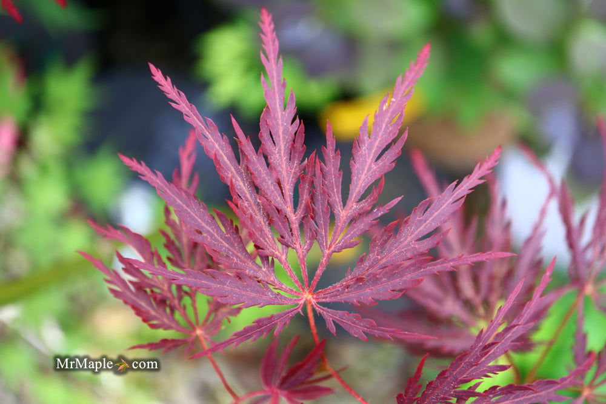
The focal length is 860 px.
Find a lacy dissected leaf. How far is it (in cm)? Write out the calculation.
Position in the image: (306, 212)
Opposite edges: (121, 157), (503, 254)
Apparent span = sqrt((503 - 121)^2 + (254 - 157)^2) = 394 px
Actual span: about 9.0 cm
Depth = focal length * actual span / apparent span = 860 * 9.0 / 394 = 19.6 cm
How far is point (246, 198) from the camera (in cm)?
19.6
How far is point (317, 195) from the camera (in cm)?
19.7
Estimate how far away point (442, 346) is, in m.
0.218
